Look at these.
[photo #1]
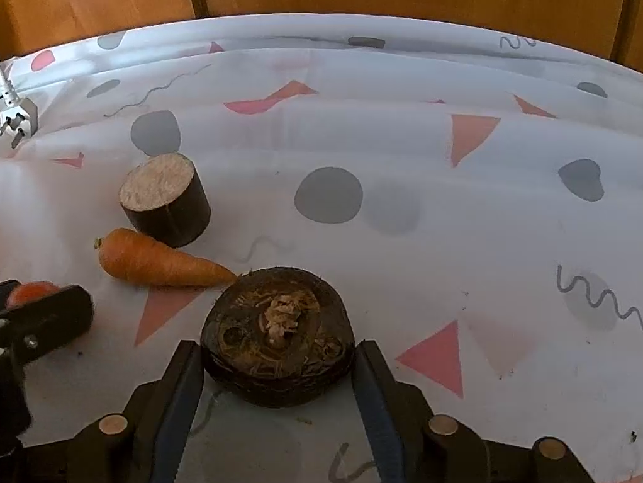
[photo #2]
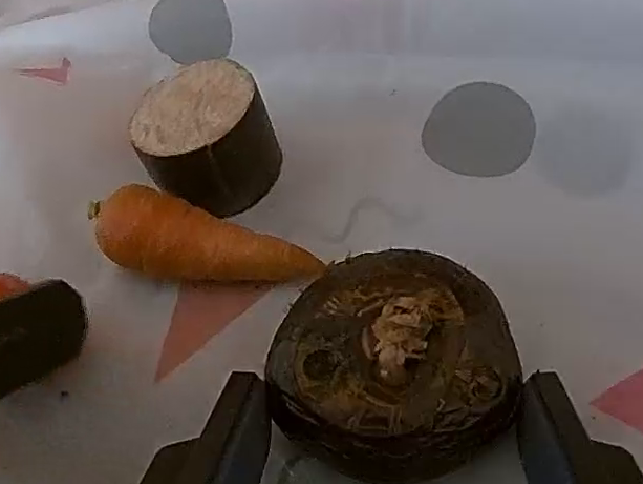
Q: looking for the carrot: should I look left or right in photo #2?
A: left
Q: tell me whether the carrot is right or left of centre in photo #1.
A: left
